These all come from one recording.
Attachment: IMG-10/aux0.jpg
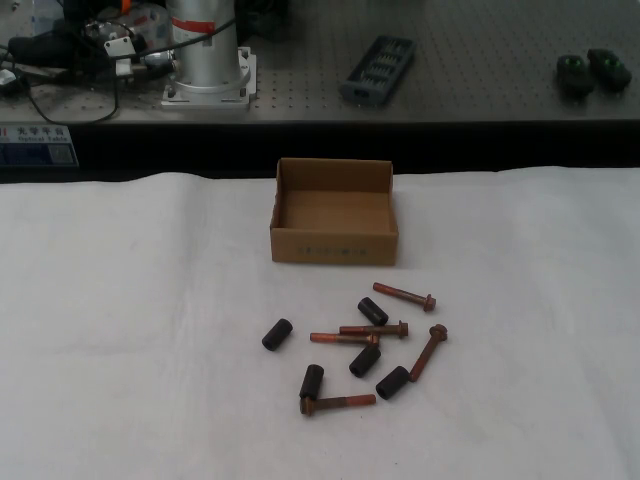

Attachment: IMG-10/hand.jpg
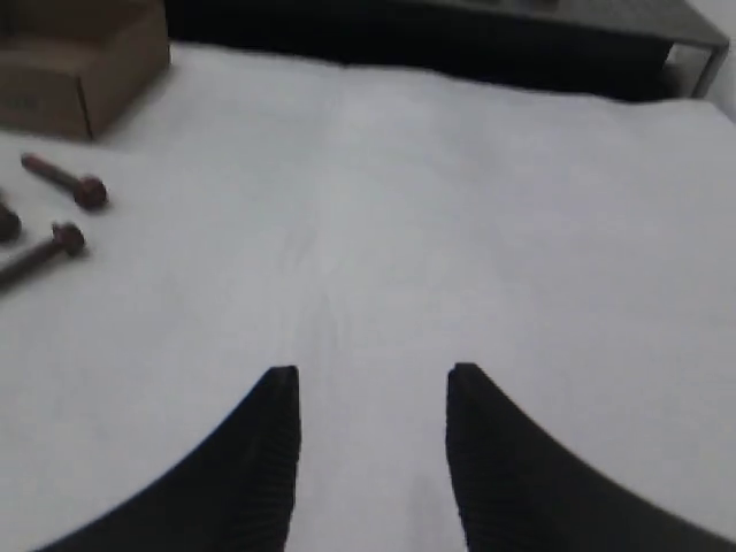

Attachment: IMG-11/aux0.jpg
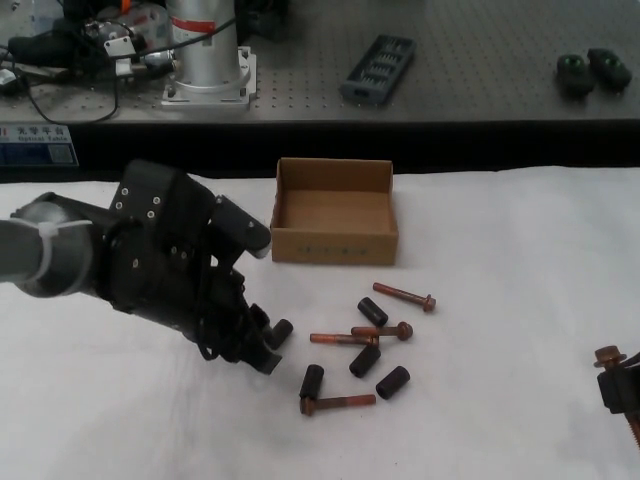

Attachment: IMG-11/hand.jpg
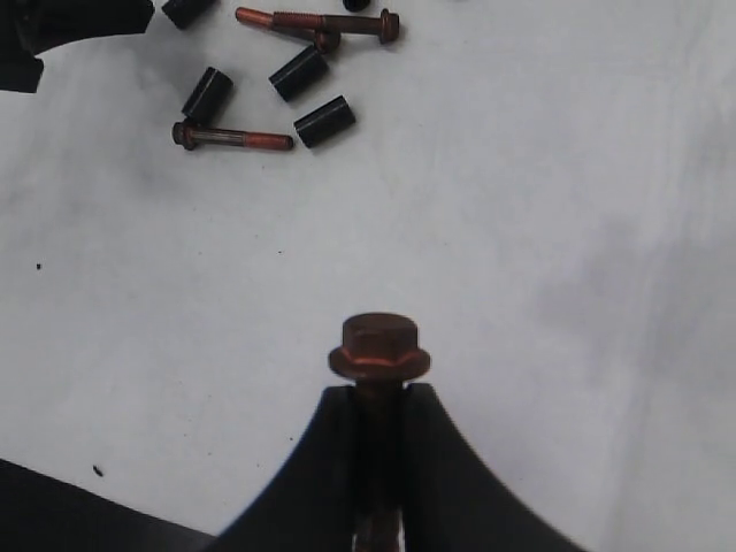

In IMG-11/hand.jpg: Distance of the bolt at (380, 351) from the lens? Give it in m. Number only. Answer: 0.100
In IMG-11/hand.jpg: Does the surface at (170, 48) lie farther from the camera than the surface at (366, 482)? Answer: Yes
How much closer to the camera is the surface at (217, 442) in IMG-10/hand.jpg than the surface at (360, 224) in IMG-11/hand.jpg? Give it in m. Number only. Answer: 0.247
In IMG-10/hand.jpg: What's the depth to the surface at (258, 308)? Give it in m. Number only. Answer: 0.286
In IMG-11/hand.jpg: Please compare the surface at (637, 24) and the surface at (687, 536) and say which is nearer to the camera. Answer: surface at (687, 536)
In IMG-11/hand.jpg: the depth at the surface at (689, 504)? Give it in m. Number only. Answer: 0.276
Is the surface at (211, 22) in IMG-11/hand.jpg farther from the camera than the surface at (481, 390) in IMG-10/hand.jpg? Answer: Yes
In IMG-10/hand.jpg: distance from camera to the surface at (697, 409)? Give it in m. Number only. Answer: 0.260
